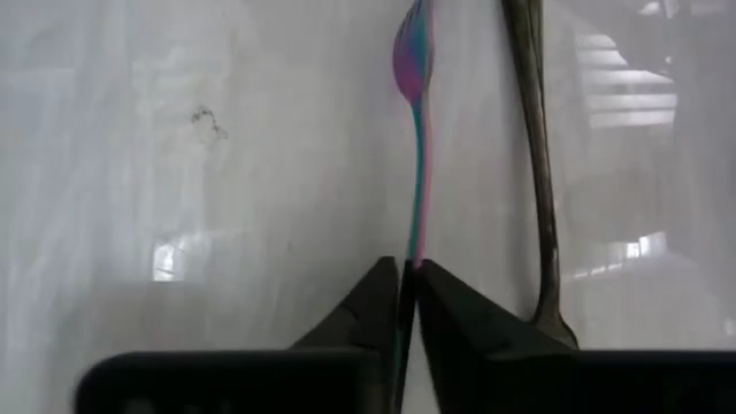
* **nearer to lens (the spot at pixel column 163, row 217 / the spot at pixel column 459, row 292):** the spot at pixel column 459, row 292
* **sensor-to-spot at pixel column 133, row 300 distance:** 4.3 in
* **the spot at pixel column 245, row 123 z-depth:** 4.6 in
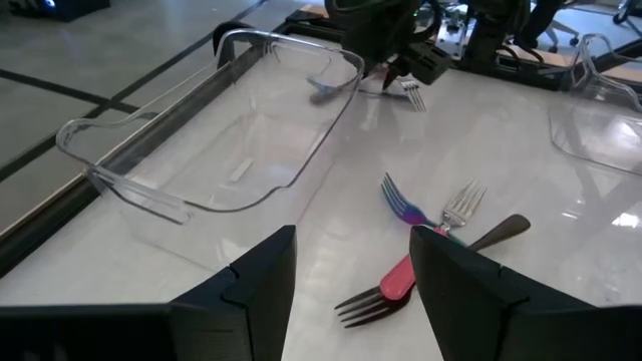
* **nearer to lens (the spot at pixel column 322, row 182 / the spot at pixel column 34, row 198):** the spot at pixel column 322, row 182
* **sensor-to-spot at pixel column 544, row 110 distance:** 21.7 in
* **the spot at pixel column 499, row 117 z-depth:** 20.6 in
